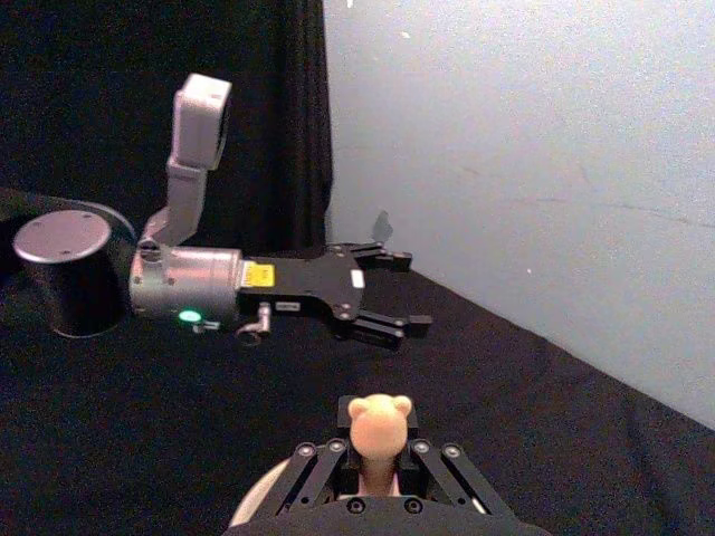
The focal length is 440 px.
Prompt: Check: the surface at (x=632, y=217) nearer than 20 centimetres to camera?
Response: Nope.

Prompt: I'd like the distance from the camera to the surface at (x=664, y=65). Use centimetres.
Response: ~38.6 centimetres.

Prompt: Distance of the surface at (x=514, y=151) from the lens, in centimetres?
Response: ~54.2 centimetres.

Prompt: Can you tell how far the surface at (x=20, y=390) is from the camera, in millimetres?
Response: ~406 millimetres.

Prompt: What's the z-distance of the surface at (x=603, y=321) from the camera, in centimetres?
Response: ~47.5 centimetres.

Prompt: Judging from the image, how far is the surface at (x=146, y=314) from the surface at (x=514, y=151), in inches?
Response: ~17.7 inches.

